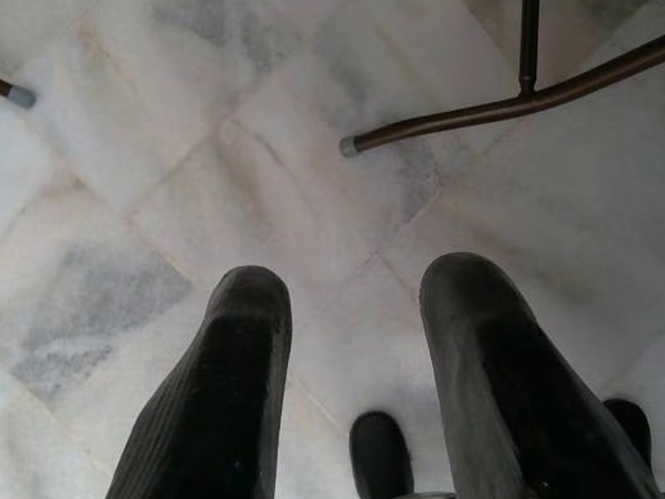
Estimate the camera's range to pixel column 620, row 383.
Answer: 663 millimetres
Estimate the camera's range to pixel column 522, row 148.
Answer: 712 millimetres
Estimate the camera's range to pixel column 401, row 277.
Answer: 688 millimetres
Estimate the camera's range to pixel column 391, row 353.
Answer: 671 millimetres
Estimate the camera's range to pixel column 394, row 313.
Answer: 680 millimetres
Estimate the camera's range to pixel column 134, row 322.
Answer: 686 millimetres
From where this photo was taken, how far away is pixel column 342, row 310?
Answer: 682 millimetres
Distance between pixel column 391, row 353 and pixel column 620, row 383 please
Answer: 292 millimetres
